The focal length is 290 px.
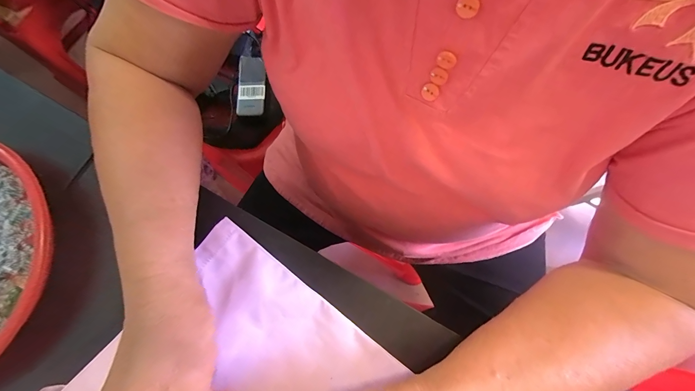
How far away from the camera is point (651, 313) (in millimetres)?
200

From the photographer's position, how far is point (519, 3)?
6.00 inches

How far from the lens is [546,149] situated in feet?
0.651

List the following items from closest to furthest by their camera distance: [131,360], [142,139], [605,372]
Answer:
[131,360]
[605,372]
[142,139]

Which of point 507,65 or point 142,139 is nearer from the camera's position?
point 507,65

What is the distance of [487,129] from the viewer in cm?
20.4

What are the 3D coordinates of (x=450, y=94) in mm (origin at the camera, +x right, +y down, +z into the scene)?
(71, -70, 202)

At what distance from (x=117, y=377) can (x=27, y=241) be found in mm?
212

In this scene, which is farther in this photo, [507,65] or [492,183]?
[492,183]

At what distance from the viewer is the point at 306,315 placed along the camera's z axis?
0.250 meters

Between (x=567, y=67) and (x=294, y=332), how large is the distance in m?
0.265

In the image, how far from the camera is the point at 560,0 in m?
0.145

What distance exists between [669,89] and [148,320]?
303 mm

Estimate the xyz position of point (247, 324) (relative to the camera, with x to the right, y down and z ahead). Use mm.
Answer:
(-83, 107, 242)

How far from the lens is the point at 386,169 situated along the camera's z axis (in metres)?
0.259

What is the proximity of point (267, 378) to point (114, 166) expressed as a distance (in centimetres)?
20.9

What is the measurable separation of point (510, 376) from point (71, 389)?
0.323 metres

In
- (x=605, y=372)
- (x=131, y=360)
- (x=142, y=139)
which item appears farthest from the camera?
(x=142, y=139)

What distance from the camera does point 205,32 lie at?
256mm

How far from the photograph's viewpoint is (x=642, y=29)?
0.137 m

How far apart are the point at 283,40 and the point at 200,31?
0.084 m

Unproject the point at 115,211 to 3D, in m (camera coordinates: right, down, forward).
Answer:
(-0.175, 0.012, 0.220)

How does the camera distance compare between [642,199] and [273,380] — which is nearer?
[642,199]
